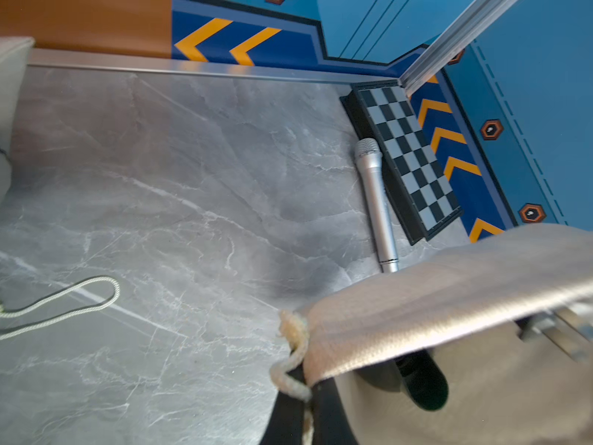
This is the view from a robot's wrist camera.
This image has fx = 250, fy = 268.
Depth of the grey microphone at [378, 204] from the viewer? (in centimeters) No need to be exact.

43 centimeters

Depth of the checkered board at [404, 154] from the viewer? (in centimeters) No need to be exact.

49 centimeters

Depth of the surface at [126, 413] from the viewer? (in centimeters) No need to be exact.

25 centimeters

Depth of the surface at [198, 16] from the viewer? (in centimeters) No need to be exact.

35 centimeters

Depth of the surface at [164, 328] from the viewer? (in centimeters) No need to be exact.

28 centimeters

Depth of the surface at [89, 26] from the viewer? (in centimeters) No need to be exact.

32 centimeters

